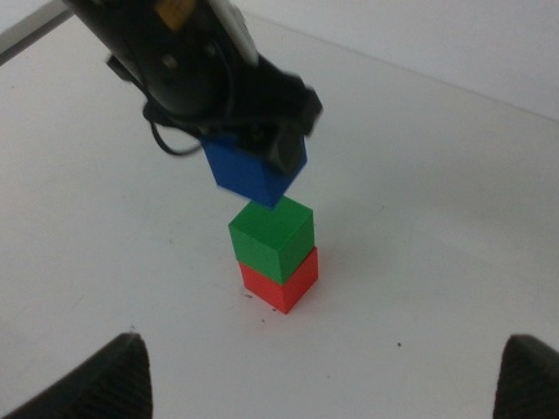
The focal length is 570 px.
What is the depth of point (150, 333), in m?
0.52
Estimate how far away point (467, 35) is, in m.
0.63
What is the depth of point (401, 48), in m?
0.70
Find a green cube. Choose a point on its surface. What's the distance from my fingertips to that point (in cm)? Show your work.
Where the fingertips would meet: at (322, 378), depth ≈ 11.9 cm
Green cube: at (271, 232), depth ≈ 45.6 cm
Ahead = object depth - fingertip depth = 45.6 - 11.9 = 33.7 cm
Right of the fingertips ≈ -2.2 cm
Down from the fingertips ≈ -2.6 cm
Total distance = sqrt(ahead^2 + right^2 + down^2) = sqrt(33.7^2 + (-2.2)^2 + (-2.6)^2) = 33.9 cm
